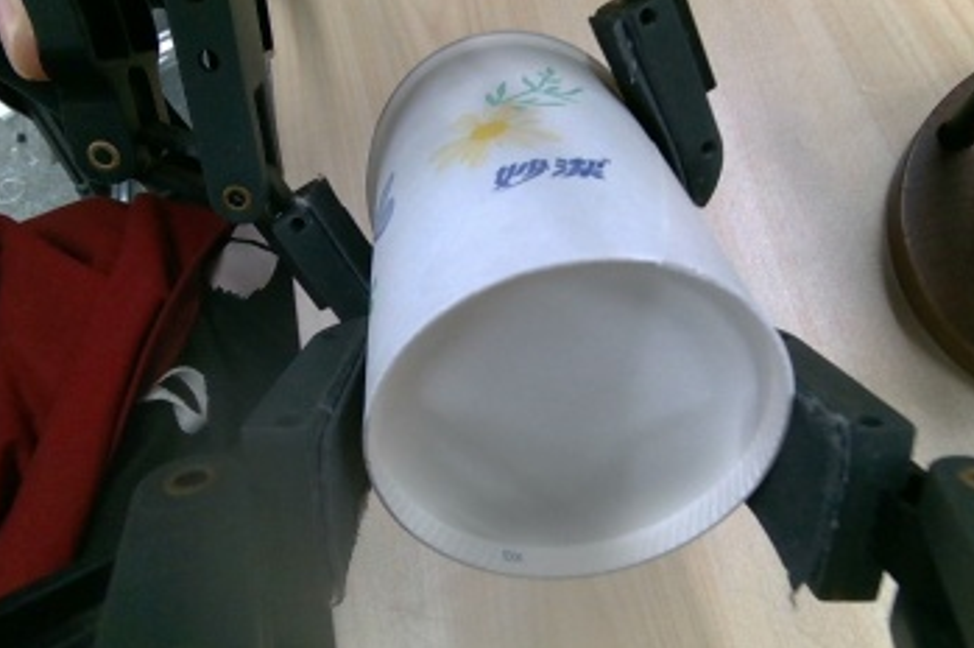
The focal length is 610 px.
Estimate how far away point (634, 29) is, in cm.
10.3
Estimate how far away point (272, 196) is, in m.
0.109
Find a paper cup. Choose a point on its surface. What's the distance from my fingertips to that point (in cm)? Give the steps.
Where the fingertips would meet: at (540, 358), depth ≈ 11.2 cm
Paper cup: at (581, 384), depth ≈ 6.7 cm
Ahead = object depth - fingertip depth = 6.7 - 11.2 = -4.5 cm
Right of the fingertips ≈ 0.1 cm
Down from the fingertips ≈ 0.0 cm
Distance = √(ahead² + right² + down²) = √((-4.5)² + 0.1² + 0.0²) = 4.5 cm
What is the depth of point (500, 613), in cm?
16.5
